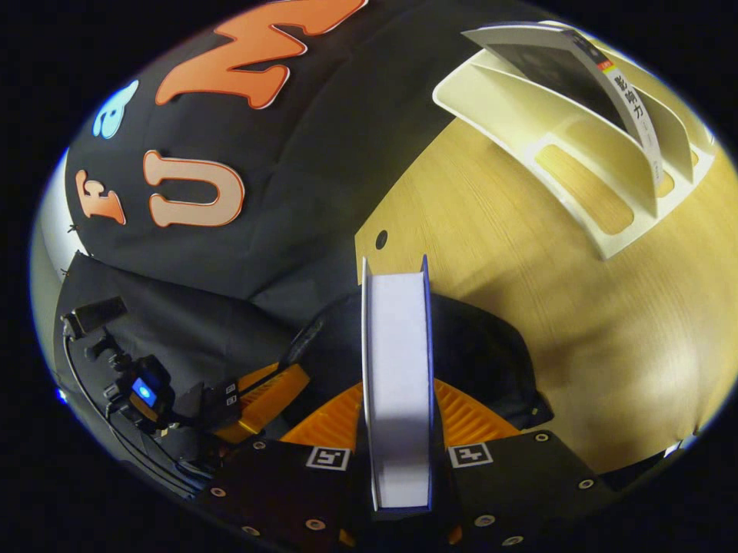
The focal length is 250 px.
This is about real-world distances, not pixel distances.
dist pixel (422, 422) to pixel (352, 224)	27.9 in.
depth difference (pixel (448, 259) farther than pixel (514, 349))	6.5 in.
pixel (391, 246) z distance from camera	23.5 in.
